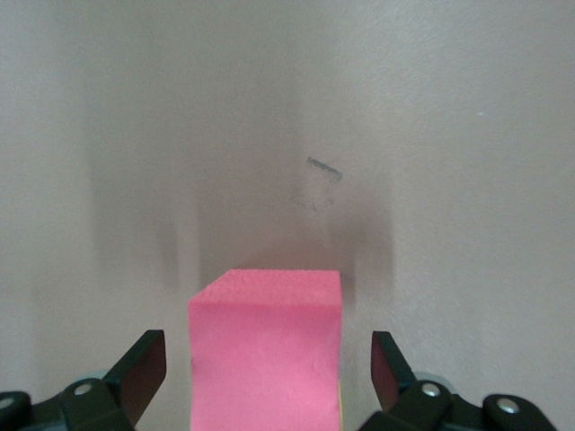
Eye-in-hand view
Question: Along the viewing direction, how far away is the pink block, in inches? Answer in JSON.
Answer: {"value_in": 5.0}

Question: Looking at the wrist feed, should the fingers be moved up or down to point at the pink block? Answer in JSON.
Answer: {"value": "up"}

